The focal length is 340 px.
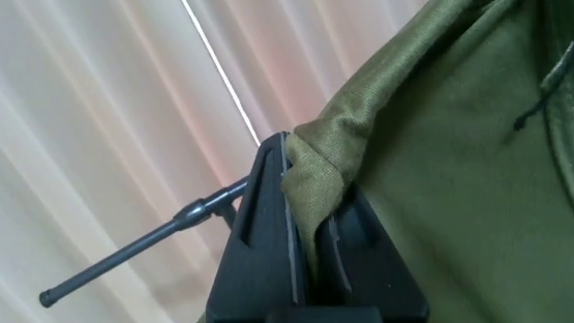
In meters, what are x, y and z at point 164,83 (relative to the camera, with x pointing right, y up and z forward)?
(-0.242, 0.155, 0.653)

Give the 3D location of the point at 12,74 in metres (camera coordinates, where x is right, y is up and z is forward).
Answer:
(-0.503, 0.160, 0.589)

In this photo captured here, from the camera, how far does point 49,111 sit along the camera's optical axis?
24.32 inches

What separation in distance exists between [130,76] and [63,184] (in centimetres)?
25.7

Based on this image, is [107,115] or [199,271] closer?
[107,115]

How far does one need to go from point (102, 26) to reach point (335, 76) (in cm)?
46.0

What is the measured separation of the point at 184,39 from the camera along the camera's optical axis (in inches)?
24.76

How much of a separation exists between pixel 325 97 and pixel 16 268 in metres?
0.76

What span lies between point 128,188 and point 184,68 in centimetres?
27.8

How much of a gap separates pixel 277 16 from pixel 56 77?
1.429 ft

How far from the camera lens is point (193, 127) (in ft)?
2.27

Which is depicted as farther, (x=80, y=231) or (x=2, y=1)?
(x=80, y=231)

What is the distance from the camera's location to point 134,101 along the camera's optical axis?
640 millimetres

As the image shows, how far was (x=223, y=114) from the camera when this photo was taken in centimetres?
68.4

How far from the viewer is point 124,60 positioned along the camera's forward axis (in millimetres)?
622

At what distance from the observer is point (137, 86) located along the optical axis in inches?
25.14

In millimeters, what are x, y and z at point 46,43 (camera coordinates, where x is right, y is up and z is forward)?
(-439, 214, 587)

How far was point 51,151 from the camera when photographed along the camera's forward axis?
24.83 inches

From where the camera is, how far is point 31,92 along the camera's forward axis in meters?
0.60

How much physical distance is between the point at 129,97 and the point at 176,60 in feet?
0.38
